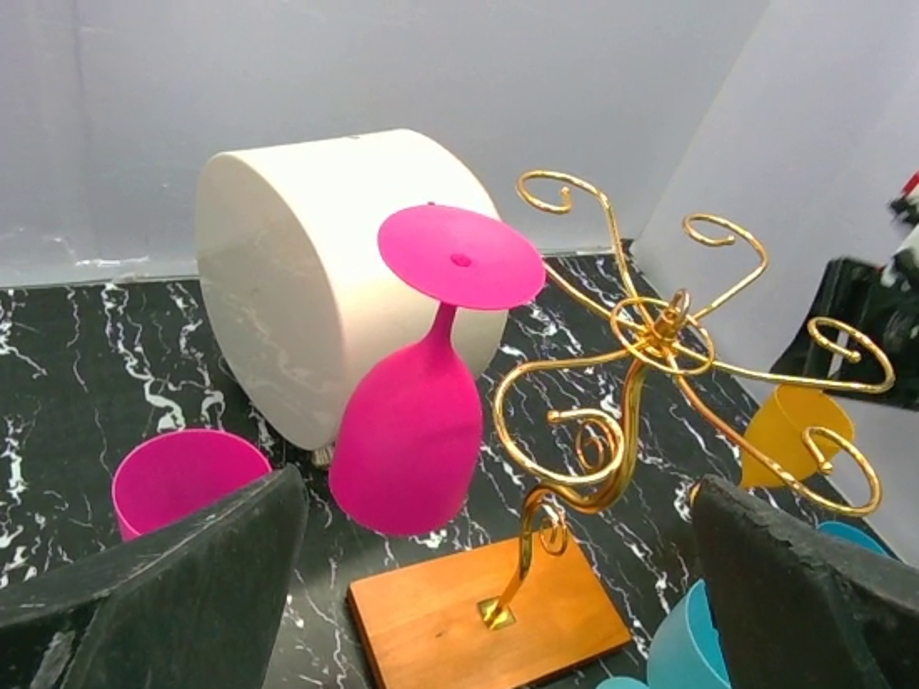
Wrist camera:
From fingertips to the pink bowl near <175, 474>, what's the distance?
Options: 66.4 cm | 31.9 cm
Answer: 31.9 cm
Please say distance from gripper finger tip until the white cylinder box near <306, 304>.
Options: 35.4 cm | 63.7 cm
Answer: 35.4 cm
